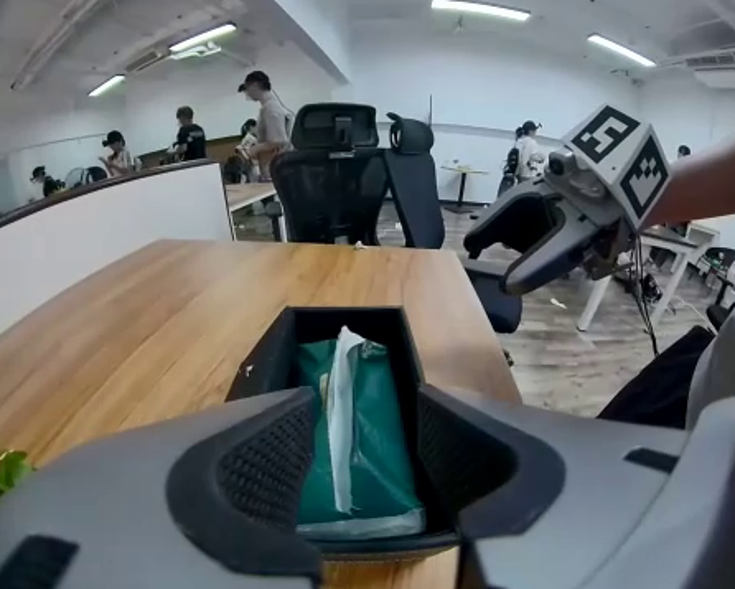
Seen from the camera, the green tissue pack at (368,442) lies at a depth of 15 cm.
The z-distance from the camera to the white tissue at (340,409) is 16 cm.
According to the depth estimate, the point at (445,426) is 9 cm from the camera.
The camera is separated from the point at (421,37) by 270 cm.
